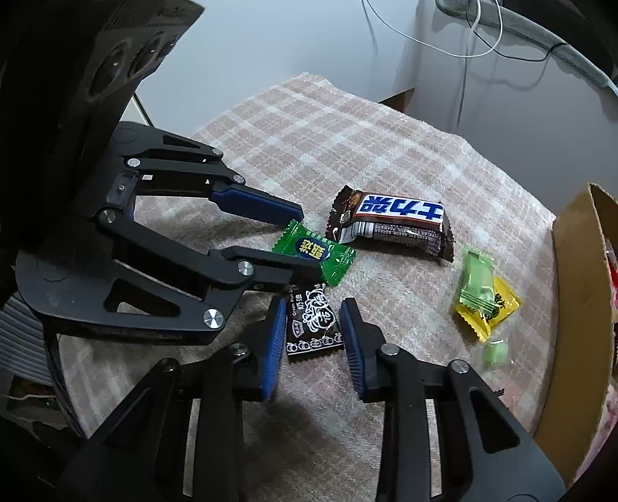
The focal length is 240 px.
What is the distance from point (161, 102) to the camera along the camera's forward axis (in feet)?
0.657

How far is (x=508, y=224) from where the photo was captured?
136mm

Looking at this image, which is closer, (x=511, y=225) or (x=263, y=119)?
(x=511, y=225)

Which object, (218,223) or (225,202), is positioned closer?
(225,202)

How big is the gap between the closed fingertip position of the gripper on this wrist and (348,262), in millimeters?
33

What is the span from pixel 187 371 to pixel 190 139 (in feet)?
0.426

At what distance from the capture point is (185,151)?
11.7cm

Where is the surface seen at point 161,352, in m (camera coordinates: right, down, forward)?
(-0.094, 0.069, 0.117)

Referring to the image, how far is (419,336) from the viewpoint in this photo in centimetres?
11.2

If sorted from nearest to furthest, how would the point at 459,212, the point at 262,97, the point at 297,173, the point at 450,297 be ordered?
the point at 450,297 < the point at 459,212 < the point at 297,173 < the point at 262,97

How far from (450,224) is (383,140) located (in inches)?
3.85

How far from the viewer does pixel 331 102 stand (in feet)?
0.765

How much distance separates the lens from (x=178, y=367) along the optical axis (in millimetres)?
64

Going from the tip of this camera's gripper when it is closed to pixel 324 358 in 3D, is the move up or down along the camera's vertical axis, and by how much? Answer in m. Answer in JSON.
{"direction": "down", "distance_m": 0.022}

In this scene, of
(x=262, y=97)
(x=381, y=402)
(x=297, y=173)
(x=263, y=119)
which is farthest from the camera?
(x=262, y=97)

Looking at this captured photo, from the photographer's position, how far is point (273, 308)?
0.106 meters

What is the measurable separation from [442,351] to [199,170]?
0.540 feet

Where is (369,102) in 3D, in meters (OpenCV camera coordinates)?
(0.066, -0.157, 0.226)

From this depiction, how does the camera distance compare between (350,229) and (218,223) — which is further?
(218,223)

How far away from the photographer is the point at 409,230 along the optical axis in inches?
4.94

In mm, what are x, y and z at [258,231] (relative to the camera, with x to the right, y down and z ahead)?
(-35, -8, 155)

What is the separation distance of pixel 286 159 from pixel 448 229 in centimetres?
13.5

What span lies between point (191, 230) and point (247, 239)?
4.9 cm

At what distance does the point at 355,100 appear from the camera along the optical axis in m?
0.228

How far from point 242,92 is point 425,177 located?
25.6cm

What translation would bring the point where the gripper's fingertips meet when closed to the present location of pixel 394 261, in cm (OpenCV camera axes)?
(4.9, -2.6, 0.6)

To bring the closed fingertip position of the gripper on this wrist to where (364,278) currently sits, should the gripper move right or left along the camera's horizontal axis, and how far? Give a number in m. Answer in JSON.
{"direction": "right", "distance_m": 0.029}
